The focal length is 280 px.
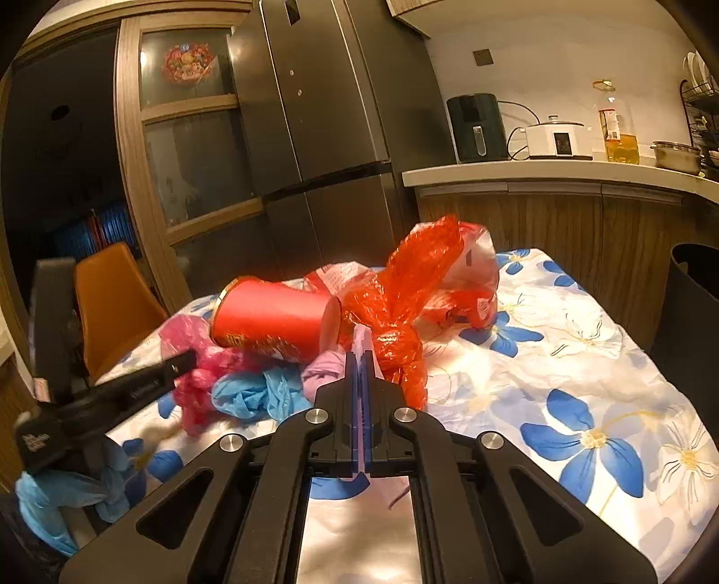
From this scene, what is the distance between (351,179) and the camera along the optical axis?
2.854ft

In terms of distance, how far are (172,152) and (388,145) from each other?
96.7cm

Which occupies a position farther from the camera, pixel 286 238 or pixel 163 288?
pixel 286 238

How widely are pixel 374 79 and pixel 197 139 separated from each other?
2.880ft

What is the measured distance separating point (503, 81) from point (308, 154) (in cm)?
97.5

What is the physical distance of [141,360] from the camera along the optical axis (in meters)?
0.333

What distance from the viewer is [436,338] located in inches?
10.14

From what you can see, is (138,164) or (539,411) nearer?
(539,411)

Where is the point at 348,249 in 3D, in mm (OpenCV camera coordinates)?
(-35, -166, 1025)

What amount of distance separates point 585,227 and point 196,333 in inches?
35.01

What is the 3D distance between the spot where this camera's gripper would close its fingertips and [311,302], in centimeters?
7.5

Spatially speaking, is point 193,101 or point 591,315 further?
point 193,101

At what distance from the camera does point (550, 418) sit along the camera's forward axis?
14.4cm

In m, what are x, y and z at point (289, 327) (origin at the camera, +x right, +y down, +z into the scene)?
(-0.045, 0.022, 0.180)

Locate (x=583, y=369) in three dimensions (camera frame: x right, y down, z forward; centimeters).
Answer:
(18.9, 6.3, 16.8)

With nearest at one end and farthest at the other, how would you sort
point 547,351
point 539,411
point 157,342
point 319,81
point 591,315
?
point 539,411
point 547,351
point 591,315
point 157,342
point 319,81

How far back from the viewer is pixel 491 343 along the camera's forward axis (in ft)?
0.774

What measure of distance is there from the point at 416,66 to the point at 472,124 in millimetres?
388

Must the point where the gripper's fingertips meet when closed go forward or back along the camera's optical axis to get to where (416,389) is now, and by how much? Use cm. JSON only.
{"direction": "forward", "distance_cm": 3.5}

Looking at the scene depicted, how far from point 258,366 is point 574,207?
0.829 m

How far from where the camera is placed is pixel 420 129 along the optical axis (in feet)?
3.116

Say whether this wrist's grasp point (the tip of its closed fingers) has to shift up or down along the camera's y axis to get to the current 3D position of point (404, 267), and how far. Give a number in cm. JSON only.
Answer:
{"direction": "up", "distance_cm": 5.7}

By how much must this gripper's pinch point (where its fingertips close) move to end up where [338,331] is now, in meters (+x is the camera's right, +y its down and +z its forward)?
(-0.015, -0.010, 0.072)

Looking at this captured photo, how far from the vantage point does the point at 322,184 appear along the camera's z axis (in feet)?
3.138

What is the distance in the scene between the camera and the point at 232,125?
1136mm

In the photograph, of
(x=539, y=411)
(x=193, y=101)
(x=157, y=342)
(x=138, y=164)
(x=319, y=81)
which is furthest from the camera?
(x=193, y=101)

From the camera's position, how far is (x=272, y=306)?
7.37 inches
